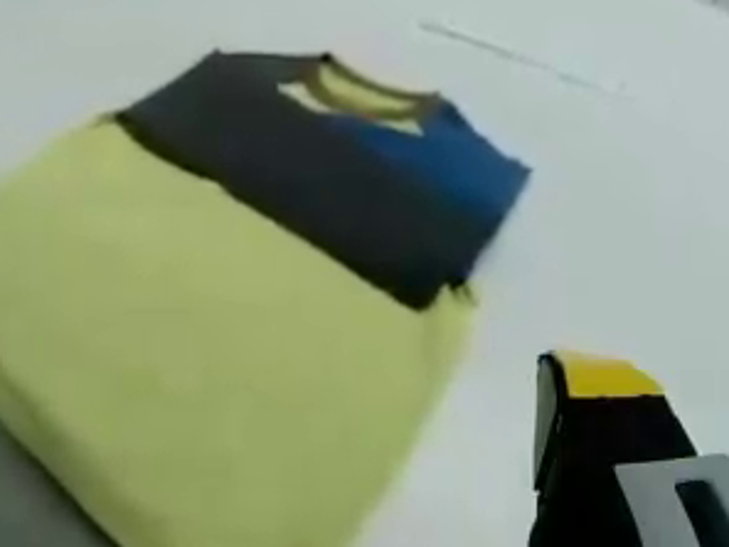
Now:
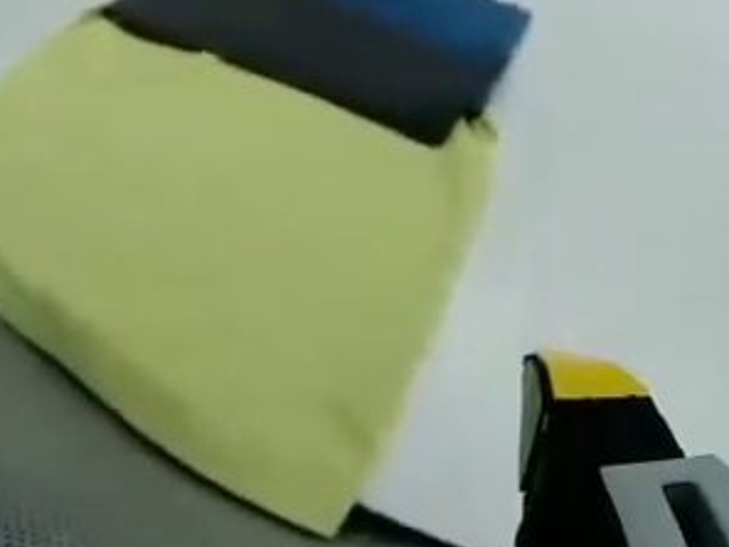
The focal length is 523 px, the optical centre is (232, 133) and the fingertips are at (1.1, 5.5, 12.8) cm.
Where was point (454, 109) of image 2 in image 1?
[441, 274]
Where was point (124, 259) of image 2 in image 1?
[111, 380]
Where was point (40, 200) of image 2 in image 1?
[37, 309]
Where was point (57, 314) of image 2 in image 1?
[44, 420]
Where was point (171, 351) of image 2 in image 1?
[145, 469]
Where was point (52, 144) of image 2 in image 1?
[55, 253]
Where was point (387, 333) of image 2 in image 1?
[346, 479]
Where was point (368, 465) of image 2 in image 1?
out of view
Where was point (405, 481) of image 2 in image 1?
out of view
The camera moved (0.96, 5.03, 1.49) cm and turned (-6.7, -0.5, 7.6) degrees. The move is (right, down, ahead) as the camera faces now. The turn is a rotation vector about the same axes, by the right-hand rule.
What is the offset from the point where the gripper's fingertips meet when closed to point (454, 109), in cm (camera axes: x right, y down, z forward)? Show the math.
In image 1: (441, 274)
Lens distortion: too large to triangulate
Depth by eye ≈ 30.1 cm
Right of the camera ≈ 13.7 cm
Down from the camera ≈ -1.5 cm
Offset = (right, down, depth) − fingertips = (13.7, -1.5, 30.1) − (1.1, 5.5, 12.8) = (12.6, -7.0, 17.3) cm
Between the fingers? no
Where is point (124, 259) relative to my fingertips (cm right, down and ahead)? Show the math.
In image 1: (111, 380)
Lens distortion: too large to triangulate
Depth by eye ≈ 26.9 cm
Right of the camera ≈ -5.8 cm
Down from the camera ≈ 6.8 cm
Offset = (right, down, depth) − fingertips = (-5.8, 6.8, 26.9) − (1.1, 5.5, 12.8) = (-6.9, 1.3, 14.1) cm
Between the fingers? no
